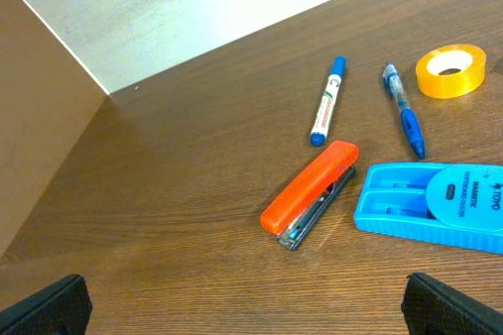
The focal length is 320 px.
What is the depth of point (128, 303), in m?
0.304
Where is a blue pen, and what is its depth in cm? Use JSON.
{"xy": [392, 82], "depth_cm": 32.3}
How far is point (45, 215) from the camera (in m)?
0.490
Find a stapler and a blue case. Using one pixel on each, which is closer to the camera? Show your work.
Stapler: at (291, 216), depth ≈ 24.1 cm
Blue case: at (478, 206), depth ≈ 19.4 cm
Compare the depths: 19.4 < 24.1
Closer to the camera: blue case
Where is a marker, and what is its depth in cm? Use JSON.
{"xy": [327, 100], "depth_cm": 34.1}
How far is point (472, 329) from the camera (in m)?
0.068
